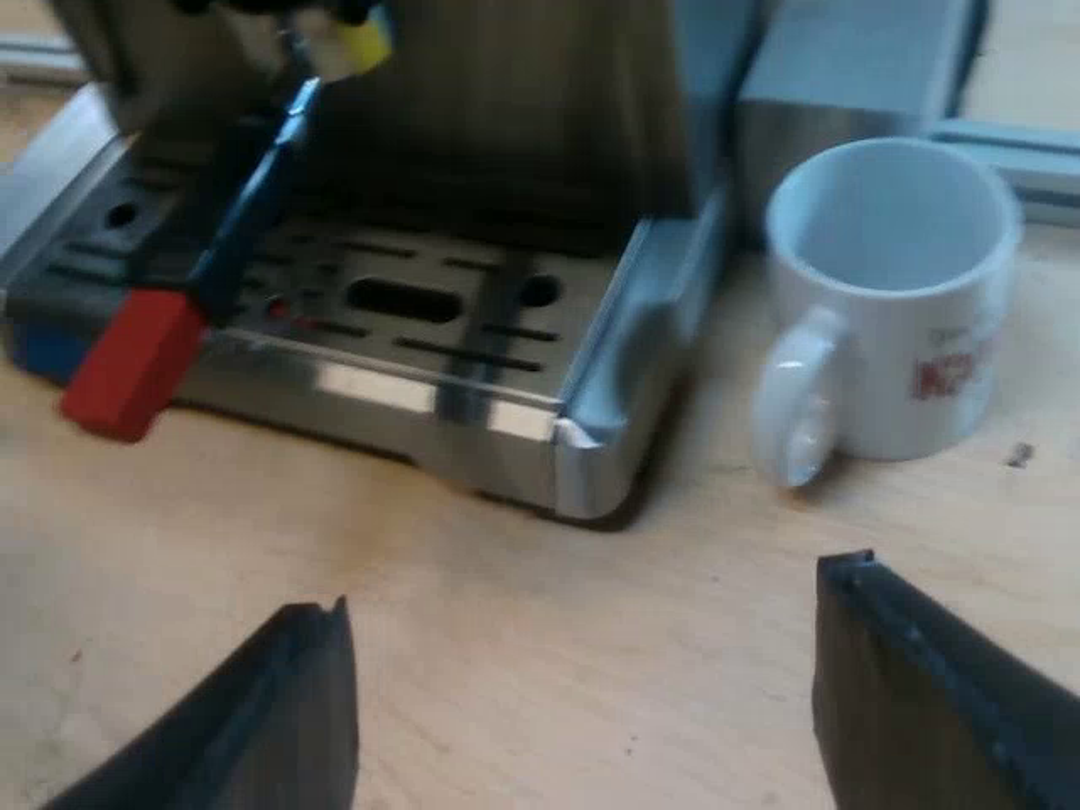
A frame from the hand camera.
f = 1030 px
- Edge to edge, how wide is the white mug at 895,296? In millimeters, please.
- 80 millimeters
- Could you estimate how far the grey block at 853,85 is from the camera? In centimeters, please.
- 42.8 centimeters
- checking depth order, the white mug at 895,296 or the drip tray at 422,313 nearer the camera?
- The white mug
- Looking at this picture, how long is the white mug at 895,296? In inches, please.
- 4.8 inches
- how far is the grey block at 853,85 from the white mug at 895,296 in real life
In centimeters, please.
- 13.2 centimeters
